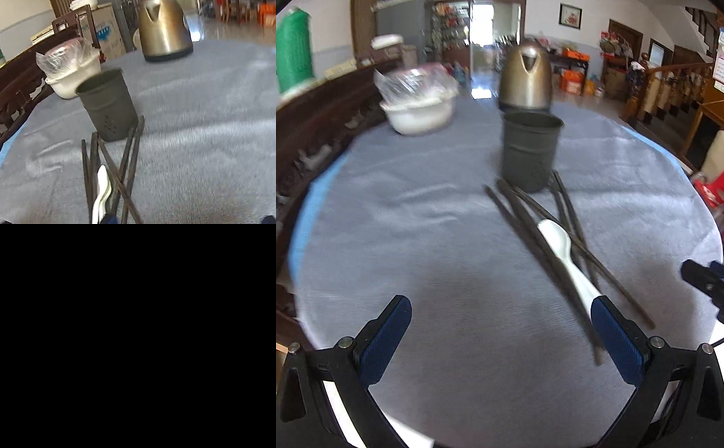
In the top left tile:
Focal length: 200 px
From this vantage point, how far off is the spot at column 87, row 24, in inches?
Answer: 62.9 inches
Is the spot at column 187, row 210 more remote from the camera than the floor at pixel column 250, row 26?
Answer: nope
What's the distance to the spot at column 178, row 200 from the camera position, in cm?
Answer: 19.9 centimetres
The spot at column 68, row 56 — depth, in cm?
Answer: 52.0 centimetres
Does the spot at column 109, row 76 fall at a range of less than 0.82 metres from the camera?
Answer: yep
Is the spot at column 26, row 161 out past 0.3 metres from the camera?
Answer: yep
